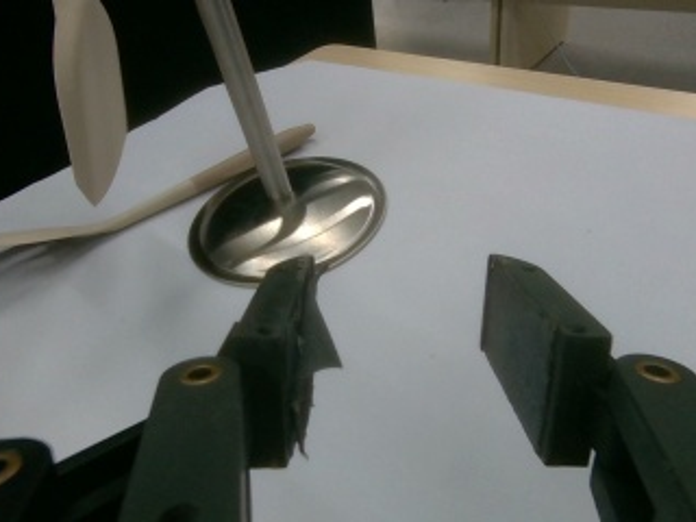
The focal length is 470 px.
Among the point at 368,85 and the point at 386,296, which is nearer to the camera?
the point at 386,296

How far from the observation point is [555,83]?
17.98 inches

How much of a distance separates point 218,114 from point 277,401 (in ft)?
1.518

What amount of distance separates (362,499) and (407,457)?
1.03 inches

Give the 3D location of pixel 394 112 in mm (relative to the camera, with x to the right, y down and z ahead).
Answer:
(43, -136, 430)

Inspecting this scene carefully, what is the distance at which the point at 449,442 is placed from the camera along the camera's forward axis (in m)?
0.208

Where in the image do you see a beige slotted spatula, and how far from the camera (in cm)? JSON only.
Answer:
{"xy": [138, 212], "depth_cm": 37.1}

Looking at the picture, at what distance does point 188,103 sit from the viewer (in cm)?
52.2

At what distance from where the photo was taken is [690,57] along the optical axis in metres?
1.651

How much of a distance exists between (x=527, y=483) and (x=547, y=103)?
12.68 inches

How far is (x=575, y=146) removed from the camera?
0.348m

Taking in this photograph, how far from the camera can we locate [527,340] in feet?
0.270

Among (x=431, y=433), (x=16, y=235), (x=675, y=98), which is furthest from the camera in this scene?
(x=675, y=98)

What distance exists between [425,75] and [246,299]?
351mm

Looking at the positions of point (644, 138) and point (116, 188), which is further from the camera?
point (116, 188)

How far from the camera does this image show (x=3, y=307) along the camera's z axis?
0.323m

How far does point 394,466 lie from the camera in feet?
0.670

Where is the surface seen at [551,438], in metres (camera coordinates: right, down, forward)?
(0.033, 0.029, 0.076)
